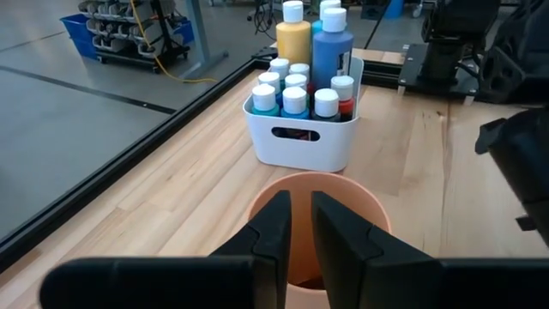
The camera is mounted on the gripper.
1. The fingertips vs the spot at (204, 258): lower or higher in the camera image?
In the camera image, the fingertips appear higher than the spot at (204, 258).
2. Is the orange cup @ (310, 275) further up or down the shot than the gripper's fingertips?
The orange cup @ (310, 275) is further down in the shot.
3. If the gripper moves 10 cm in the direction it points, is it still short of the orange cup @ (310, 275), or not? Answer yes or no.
No.
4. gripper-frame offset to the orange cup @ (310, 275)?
It's 1.7 cm to the right, 11.3 cm down and 8.3 cm forward.
